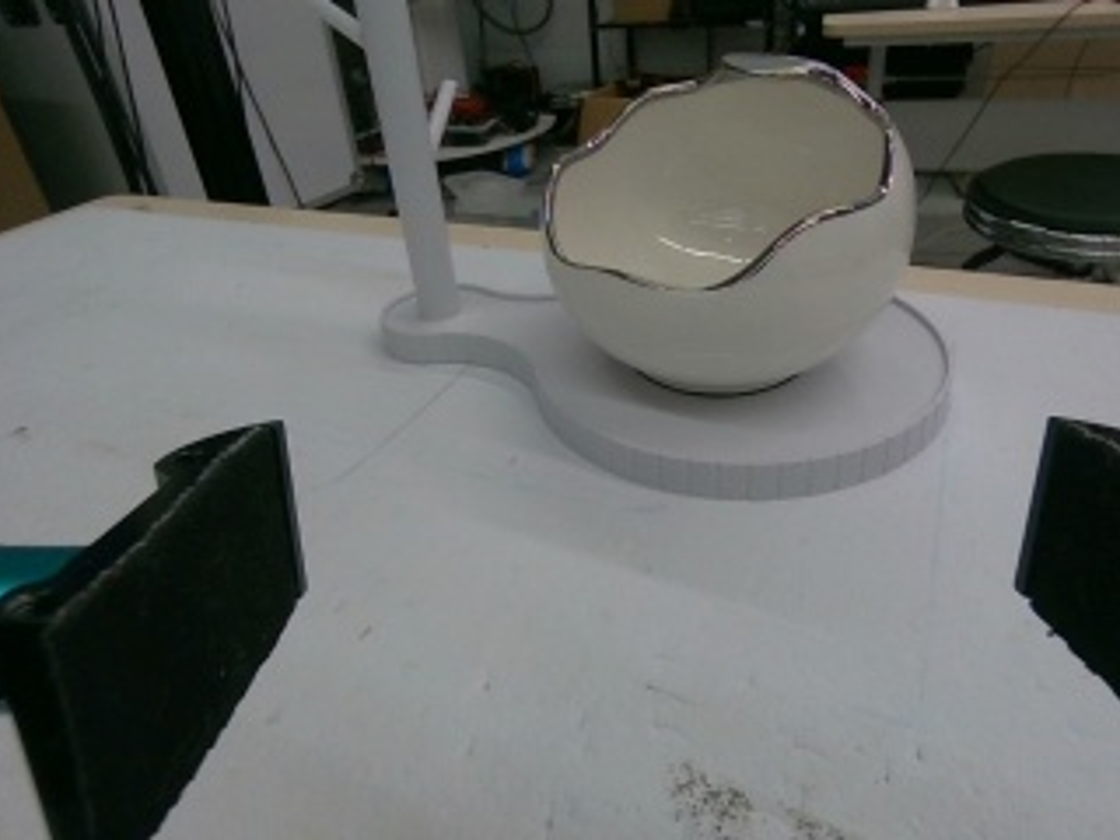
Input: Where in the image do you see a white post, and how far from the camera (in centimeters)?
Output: (411,159), 32.2 centimeters
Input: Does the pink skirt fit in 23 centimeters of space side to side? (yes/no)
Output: I don't see any pink skirt in this image.
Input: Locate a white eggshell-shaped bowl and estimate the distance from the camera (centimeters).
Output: (729,246), 31.4 centimeters
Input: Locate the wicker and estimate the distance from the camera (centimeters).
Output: I can't spot any wicker.
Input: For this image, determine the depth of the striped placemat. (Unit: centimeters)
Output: I can't tell, because I don't see any striped placemat.
